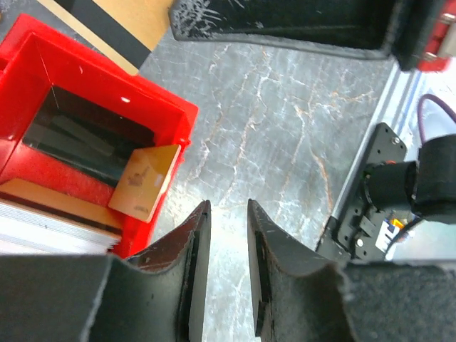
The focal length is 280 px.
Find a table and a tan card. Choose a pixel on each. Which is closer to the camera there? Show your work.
Table: pixel (286, 143), depth ≈ 33.9 cm
Tan card: pixel (146, 182), depth ≈ 19.6 cm
Compare the depths: 19.6 < 33.9
Answer: tan card
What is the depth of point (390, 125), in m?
0.44
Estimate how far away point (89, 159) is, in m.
0.23
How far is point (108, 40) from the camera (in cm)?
11.0
